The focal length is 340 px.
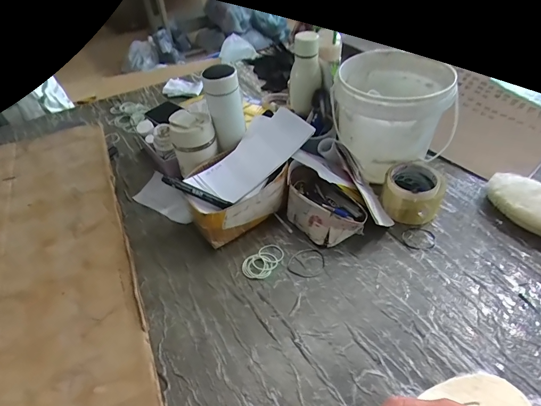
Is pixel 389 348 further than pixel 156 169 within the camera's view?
No

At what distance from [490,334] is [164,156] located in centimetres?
63.0

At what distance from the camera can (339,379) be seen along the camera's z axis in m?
0.445

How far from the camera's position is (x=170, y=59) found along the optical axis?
258.0cm

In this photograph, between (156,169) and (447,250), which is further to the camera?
(156,169)

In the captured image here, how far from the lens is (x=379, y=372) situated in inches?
17.60

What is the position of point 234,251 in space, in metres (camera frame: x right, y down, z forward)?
(-0.065, 0.085, 0.608)

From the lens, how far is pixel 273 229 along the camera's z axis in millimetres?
641

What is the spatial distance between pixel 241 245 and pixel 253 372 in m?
0.219

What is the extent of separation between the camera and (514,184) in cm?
62.8

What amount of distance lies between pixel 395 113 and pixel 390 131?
0.036 meters

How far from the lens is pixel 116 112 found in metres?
0.929

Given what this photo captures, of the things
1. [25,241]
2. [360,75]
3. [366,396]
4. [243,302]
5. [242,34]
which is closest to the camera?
[366,396]

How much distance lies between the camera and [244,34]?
7.982 ft

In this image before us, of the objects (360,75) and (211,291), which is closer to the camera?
(211,291)

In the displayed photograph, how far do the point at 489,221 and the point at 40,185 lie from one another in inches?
34.14

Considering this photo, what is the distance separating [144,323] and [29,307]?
18.0 centimetres

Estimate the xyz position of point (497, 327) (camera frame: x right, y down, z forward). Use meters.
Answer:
(0.316, 0.173, 0.479)

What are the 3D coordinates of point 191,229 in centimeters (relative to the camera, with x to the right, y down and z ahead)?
(-14.8, 5.0, 64.4)

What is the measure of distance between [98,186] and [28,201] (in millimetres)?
128

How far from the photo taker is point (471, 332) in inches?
18.70

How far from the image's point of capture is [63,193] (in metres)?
0.679

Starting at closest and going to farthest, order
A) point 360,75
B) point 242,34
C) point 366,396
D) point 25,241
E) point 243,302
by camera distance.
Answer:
point 366,396 < point 243,302 < point 25,241 < point 360,75 < point 242,34
